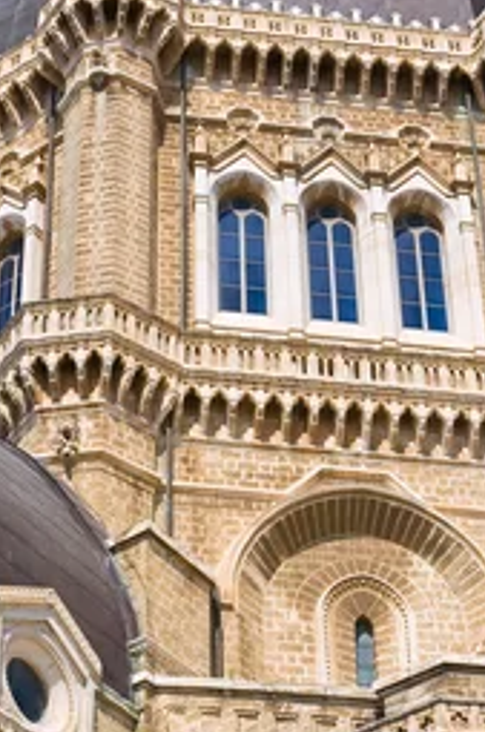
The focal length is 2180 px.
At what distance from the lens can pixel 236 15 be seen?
4745 cm

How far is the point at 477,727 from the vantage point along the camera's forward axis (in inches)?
1170

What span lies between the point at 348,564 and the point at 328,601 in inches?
38.0

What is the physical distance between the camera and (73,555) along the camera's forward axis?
35542 millimetres

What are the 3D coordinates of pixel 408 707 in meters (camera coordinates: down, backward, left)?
(4.81, -30.44, -2.34)

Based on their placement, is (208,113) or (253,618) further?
(208,113)

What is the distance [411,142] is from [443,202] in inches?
61.9

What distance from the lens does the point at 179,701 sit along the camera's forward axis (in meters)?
34.6

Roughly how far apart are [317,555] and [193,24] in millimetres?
12606

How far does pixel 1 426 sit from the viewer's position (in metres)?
41.5

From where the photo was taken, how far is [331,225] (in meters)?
46.4

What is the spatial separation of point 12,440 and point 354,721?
33.4 feet

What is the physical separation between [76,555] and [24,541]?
152cm

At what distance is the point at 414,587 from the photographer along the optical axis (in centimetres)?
4088

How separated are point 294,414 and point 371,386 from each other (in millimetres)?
1726

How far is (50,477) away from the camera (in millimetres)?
37949

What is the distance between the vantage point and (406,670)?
130 ft

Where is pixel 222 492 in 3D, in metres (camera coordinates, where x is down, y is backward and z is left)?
(2.35, -40.41, 0.37)

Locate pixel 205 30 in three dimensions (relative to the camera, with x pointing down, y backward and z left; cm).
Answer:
(-718, -4700, 80)

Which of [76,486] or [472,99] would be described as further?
[472,99]
